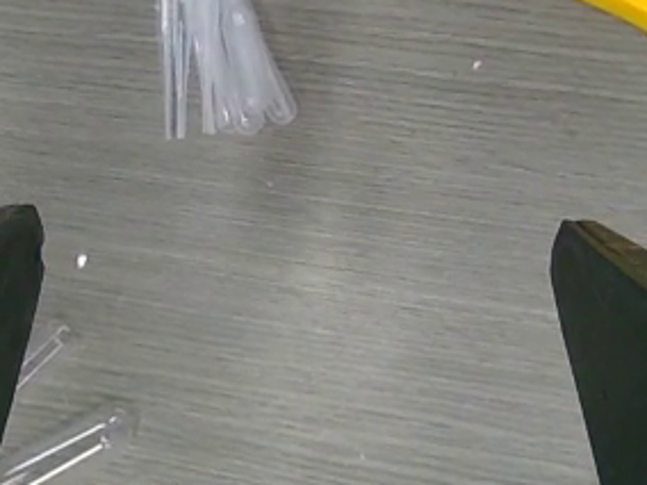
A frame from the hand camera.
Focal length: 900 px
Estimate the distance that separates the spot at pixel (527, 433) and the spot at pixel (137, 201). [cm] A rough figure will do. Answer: About 17 cm.
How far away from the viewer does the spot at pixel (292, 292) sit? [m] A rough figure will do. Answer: Close to 0.35 m.
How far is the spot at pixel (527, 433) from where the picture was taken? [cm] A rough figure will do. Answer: Close to 35 cm.
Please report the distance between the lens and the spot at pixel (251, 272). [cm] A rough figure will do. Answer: Depth: 35 cm.
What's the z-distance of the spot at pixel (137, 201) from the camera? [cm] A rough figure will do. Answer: Roughly 35 cm from the viewpoint.
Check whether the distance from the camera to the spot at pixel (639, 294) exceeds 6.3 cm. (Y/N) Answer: Y
